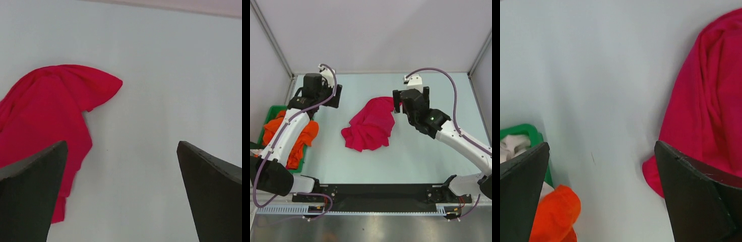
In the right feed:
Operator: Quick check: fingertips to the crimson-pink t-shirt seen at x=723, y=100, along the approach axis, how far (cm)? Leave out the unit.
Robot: 13.6
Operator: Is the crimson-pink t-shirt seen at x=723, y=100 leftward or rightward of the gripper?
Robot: right
